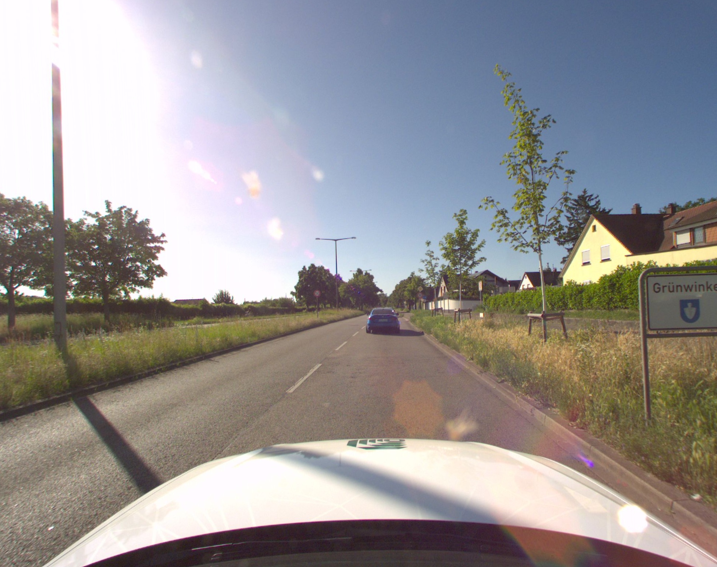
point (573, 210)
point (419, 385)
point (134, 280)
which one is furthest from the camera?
point (134, 280)

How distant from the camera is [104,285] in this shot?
3666 cm

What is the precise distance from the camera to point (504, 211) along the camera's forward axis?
29.5ft

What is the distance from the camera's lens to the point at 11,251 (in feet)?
85.5

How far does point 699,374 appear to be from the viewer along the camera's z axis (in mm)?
4630

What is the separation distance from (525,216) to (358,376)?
5.36 m

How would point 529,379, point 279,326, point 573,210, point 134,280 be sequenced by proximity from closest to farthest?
point 529,379 → point 573,210 → point 279,326 → point 134,280

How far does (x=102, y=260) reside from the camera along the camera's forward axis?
3279 cm

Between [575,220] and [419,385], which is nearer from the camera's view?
[419,385]

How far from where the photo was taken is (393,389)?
6472 millimetres

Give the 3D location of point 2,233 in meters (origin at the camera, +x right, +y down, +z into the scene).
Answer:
(-28.38, -3.87, 29.78)

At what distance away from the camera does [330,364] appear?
938 cm

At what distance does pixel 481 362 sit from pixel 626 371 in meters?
3.41

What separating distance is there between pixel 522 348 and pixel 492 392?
1.77 m

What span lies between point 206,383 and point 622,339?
838 centimetres

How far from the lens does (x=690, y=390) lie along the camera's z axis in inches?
158

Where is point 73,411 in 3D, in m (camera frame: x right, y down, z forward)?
(-4.33, 1.94, 5.48)

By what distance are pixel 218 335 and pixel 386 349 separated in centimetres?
610

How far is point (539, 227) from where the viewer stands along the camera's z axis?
8.18 metres

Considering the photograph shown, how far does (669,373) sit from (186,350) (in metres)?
11.1

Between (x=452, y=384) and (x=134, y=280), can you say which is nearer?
(x=452, y=384)

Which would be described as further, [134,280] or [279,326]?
[134,280]

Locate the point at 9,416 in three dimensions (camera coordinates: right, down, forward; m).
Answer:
(-5.02, 1.90, 5.22)
